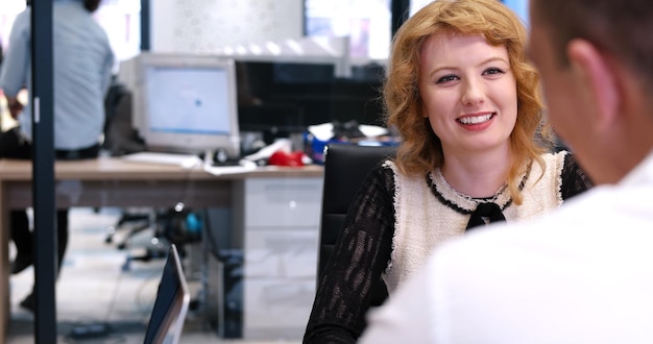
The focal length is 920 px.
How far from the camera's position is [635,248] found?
61cm

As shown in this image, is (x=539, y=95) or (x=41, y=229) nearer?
(x=539, y=95)

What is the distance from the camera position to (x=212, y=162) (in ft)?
14.1

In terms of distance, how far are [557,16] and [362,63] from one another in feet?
12.5

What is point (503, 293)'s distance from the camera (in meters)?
0.58

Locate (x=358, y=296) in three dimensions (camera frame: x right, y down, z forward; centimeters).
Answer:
(6, 23, 171)

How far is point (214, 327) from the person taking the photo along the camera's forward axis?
4344 mm

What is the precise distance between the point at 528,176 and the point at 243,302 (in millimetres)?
2744

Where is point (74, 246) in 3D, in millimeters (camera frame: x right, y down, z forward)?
(-1140, 337, 4160)

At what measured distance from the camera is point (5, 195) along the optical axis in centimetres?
401

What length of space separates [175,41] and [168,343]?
3.38 meters

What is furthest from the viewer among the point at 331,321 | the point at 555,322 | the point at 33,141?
the point at 33,141

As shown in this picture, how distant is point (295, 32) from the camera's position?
169 inches

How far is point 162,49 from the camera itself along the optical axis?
4164 mm

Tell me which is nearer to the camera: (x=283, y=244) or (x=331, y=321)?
(x=331, y=321)

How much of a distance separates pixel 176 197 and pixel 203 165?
194 millimetres

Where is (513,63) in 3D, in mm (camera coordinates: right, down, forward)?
(371, -216, 1822)

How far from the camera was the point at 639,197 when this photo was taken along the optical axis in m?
0.62

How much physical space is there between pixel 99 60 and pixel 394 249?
2617 mm

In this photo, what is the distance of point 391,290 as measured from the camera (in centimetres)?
183

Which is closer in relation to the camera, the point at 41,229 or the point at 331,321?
the point at 331,321

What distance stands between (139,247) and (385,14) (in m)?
1.59

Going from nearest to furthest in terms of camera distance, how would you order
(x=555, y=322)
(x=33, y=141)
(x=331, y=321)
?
(x=555, y=322) < (x=331, y=321) < (x=33, y=141)
